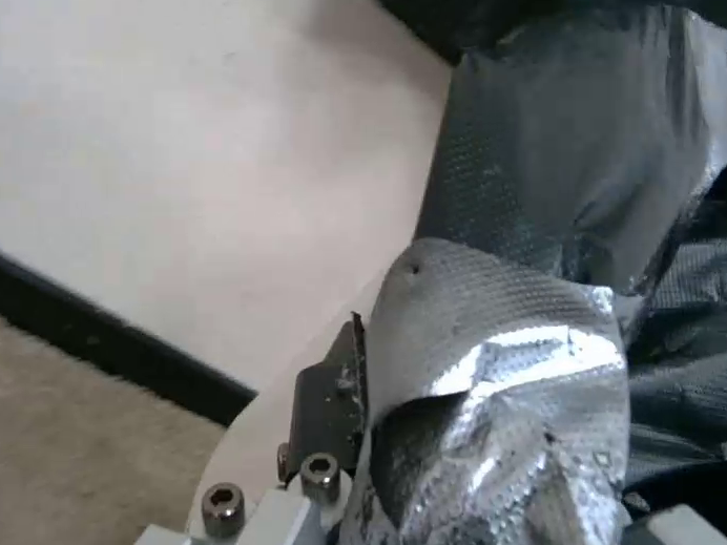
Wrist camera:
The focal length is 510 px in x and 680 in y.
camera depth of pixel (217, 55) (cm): 40.5
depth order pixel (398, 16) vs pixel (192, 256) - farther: pixel (192, 256)
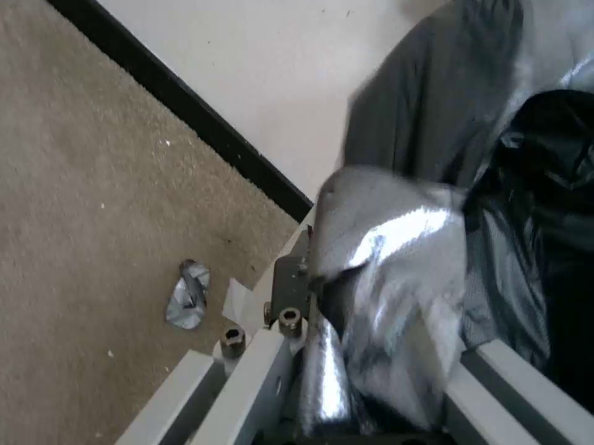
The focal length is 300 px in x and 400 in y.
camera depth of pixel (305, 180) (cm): 56.4
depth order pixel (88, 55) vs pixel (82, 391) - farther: pixel (88, 55)
